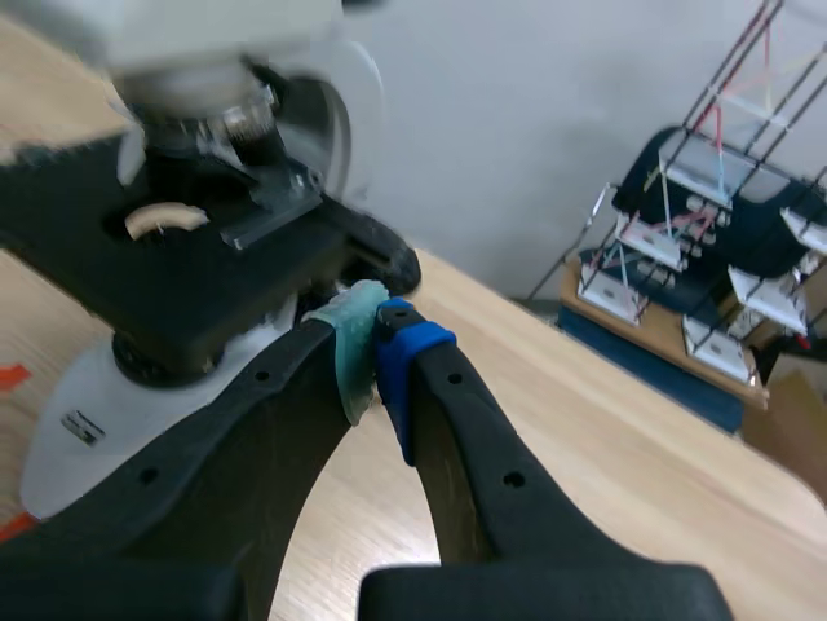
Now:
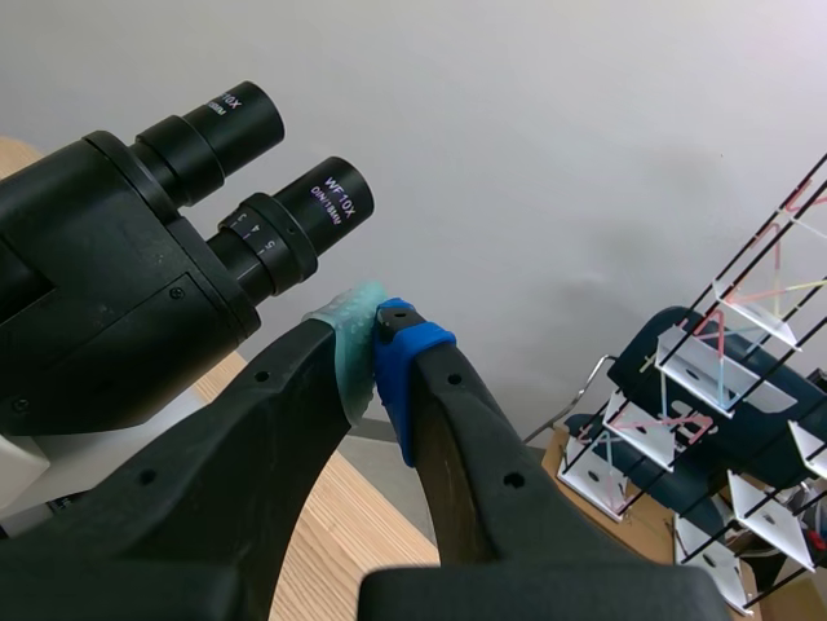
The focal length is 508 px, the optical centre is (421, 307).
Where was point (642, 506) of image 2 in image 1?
[654, 313]
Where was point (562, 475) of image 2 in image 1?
[582, 294]
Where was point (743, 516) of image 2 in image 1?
[745, 298]
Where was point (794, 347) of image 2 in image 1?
[785, 128]
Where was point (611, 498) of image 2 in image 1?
[627, 310]
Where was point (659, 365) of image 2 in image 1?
[663, 171]
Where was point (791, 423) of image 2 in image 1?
[783, 210]
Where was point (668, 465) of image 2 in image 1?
[676, 264]
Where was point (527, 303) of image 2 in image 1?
[528, 149]
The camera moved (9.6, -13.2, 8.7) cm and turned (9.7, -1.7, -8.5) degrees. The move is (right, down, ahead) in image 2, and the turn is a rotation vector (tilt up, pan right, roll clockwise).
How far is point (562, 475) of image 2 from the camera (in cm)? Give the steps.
In image 1: (582, 294)
Lens distortion: small
With the camera's turn undone = (582, 294) rotated by (-9.7, 1.7, 8.5) degrees = (595, 406)
Parallax in y = 406 - 475 = -69 px
Pixels from centre = 406 - 307 = 99 px
Depth = (focal length * move down - pixels from centre * move ahead) / parallax = (508 * (-13.2) - 99 * 8.7) / (-69) = (-6705.6 - 861.3) / (-69) = -7566.9 / (-69) = 109.7 cm
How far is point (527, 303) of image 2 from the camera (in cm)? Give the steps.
In image 1: (528, 149)
Lens distortion: small
With the camera's turn undone = (528, 149) rotated by (-9.7, 1.7, 8.5) degrees = (555, 256)
Parallax in y = 256 - 303 = -47 px
Pixels from centre = 256 - 307 = -51 px
Depth = (focal length * move down - pixels from centre * move ahead) / parallax = (508 * (-13.2) - (-51) * 8.7) / (-47) = (-6705.6 - (-443.7)) / (-47) = -6261.9 / (-47) = 133.2 cm
